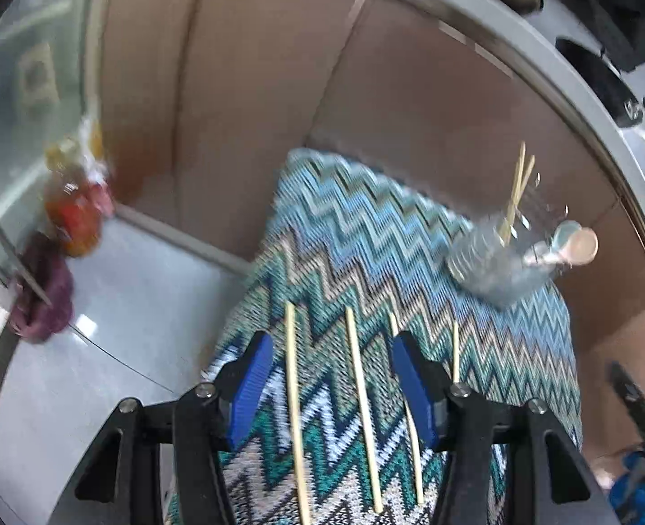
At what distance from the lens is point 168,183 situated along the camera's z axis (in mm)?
565

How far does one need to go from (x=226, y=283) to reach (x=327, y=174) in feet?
1.63

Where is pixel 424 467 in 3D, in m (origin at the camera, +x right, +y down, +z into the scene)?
(0.090, 0.187, 0.188)

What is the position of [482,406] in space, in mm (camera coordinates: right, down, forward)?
(46, 42, 63)

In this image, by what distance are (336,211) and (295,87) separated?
212 mm

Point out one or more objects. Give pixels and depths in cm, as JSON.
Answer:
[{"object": "zigzag-patterned table", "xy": [509, 357], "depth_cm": 29.8}]

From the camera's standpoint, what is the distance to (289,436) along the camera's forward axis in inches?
7.06

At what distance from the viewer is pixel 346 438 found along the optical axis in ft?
0.63

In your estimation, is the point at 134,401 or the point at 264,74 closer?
the point at 134,401

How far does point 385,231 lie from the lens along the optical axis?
349mm

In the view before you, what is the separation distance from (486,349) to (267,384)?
0.878 ft

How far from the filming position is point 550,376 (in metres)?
0.30

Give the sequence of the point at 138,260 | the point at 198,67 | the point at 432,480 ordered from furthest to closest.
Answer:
1. the point at 138,260
2. the point at 198,67
3. the point at 432,480

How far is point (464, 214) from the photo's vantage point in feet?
1.48

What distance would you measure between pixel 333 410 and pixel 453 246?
10.48 inches

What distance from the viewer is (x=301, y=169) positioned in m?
0.36

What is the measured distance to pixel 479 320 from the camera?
12.51 inches

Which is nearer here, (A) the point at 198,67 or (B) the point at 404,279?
(B) the point at 404,279
